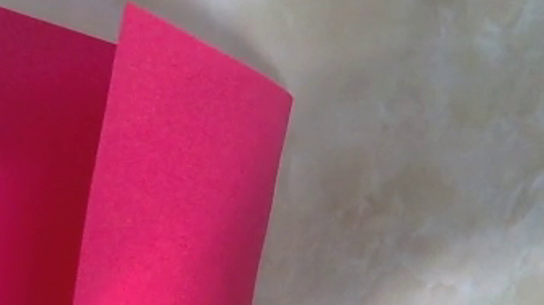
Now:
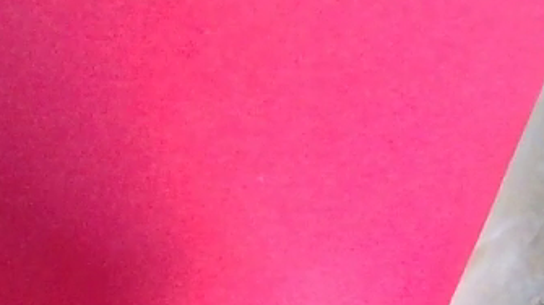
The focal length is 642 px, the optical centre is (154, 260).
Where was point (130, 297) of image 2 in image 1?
out of view
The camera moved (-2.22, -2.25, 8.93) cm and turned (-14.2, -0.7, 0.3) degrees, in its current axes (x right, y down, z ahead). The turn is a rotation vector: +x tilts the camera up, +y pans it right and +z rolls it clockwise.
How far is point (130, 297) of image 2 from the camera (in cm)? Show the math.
Match in image 1: out of view, so can't triangulate
Depth ≈ 7.7 cm
